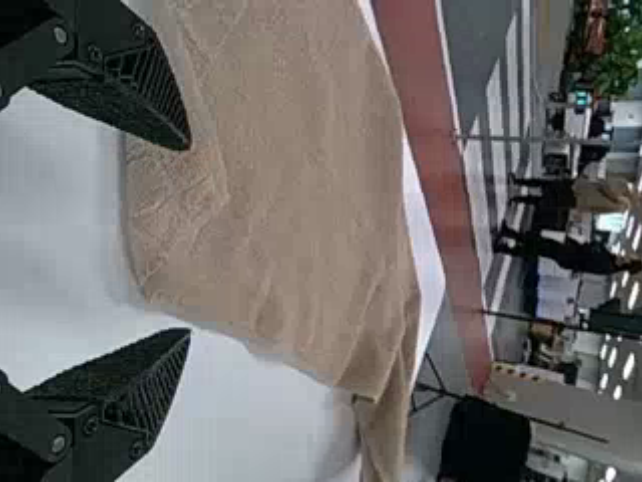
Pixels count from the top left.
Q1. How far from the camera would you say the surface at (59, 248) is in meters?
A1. 0.24 meters

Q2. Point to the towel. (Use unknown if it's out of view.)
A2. (299, 181)

